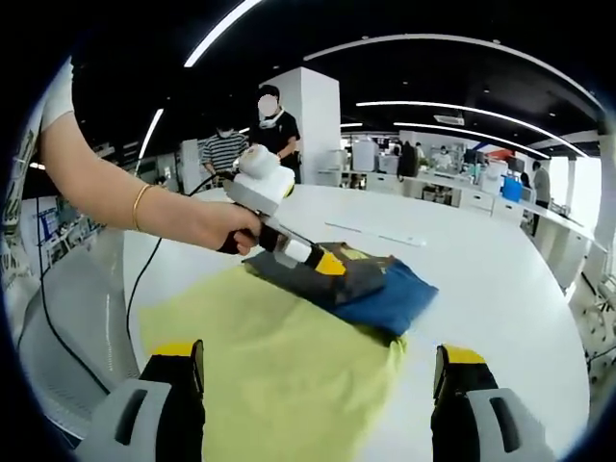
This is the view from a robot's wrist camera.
The surface at (x=463, y=156) sits 4.29 m from the camera.
The direct distance between the surface at (x=297, y=298) and the surface at (x=428, y=122) works out to 6.71 m.
The real-world distance between the surface at (x=403, y=144) and the surface at (x=463, y=156) is approximately 4.22 m.
From the lens, the surface at (x=428, y=122) is about 4.55 m away.
